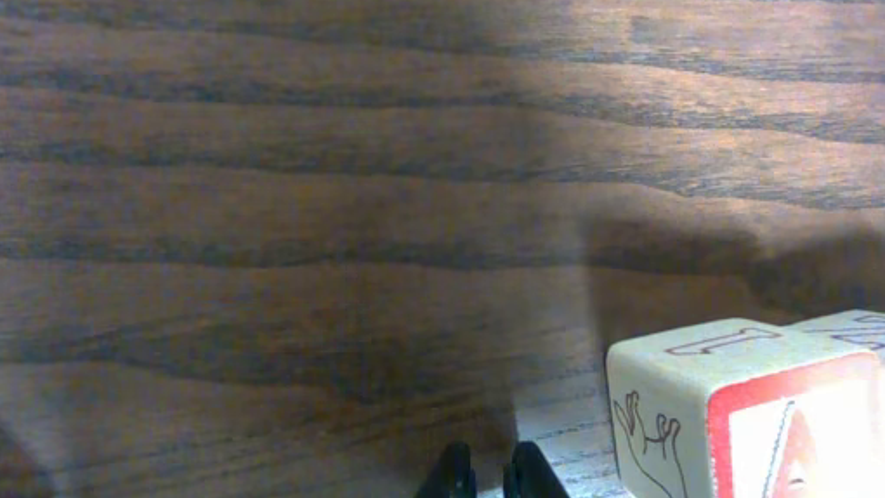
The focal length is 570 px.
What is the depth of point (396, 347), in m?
0.093
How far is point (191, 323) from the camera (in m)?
0.084
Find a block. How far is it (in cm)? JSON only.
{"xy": [743, 394], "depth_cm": 7.6}
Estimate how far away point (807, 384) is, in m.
0.078
